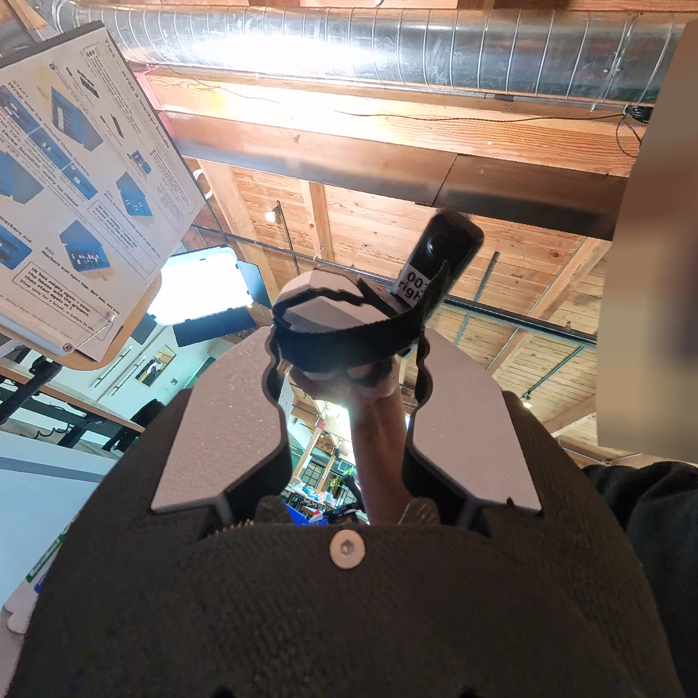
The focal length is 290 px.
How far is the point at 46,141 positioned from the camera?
0.381m

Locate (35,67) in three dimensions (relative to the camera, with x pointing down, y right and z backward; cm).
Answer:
(-35.5, -39.4, -36.9)

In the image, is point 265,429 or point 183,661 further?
point 265,429

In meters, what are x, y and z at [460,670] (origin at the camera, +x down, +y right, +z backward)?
(0.042, 0.014, -0.038)

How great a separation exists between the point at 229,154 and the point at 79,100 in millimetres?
2318

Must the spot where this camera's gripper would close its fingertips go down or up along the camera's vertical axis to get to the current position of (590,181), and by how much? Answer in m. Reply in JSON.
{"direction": "up", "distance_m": 0.930}

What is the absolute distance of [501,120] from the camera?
1.635 meters

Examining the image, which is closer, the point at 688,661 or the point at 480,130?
the point at 688,661

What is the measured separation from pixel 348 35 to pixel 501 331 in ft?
10.237

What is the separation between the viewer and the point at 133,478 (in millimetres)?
64

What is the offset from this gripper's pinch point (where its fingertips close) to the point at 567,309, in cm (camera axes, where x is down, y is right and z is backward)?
(-38.7, 217.0, -276.6)

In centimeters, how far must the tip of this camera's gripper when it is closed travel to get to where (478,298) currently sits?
346.3

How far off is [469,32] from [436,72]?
0.166 metres

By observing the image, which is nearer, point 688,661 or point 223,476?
point 223,476

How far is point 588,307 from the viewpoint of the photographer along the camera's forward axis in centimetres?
277.9

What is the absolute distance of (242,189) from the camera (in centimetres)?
353.0

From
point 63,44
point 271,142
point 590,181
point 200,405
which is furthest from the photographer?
point 271,142

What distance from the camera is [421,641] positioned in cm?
4.1

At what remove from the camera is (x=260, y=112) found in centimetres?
209.3

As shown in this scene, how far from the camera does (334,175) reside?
6.865ft

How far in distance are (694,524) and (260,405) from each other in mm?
348

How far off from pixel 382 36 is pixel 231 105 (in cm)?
133.5

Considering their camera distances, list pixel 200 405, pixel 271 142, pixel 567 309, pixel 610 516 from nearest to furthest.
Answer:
1. pixel 610 516
2. pixel 200 405
3. pixel 271 142
4. pixel 567 309

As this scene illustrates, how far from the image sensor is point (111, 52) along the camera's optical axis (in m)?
0.464

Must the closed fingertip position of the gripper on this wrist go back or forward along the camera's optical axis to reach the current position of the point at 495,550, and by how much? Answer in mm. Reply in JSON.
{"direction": "back", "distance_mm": 95}

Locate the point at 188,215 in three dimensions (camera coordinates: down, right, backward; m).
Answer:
(-0.286, -0.344, -0.629)

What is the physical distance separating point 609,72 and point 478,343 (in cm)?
303.8
